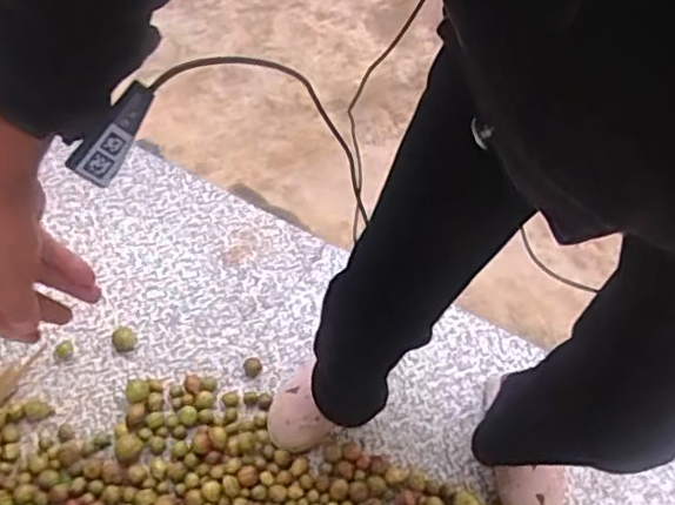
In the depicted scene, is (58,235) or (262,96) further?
(262,96)

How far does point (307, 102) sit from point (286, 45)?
0.920ft

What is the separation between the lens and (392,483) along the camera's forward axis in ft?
3.471

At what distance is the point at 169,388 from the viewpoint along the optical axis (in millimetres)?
1137

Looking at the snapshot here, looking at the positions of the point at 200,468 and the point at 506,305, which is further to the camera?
the point at 506,305

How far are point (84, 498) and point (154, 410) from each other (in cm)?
16.4

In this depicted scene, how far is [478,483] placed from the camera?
3.523ft

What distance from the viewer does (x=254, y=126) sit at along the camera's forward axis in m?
1.794

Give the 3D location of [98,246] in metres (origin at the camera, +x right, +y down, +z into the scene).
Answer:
(-0.461, -0.012, 1.298)

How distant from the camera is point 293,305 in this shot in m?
1.239

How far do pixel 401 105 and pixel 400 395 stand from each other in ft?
3.167

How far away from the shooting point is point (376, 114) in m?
1.865

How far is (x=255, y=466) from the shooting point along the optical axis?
1058mm

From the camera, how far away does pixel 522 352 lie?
1191 millimetres

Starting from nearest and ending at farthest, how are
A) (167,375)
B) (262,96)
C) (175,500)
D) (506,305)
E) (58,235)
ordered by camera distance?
(175,500) → (167,375) → (58,235) → (506,305) → (262,96)

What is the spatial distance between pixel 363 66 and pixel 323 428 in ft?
3.893

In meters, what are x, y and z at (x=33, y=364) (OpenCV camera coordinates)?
(-0.512, 0.189, 1.135)

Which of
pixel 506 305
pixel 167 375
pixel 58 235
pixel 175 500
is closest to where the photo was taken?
pixel 175 500

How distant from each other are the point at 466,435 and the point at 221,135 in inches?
40.92

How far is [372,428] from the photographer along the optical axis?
1.108m

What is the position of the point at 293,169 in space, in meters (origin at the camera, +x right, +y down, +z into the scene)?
(-0.112, -0.211, 1.716)

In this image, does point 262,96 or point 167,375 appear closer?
point 167,375

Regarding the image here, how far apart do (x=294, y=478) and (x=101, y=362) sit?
393 millimetres
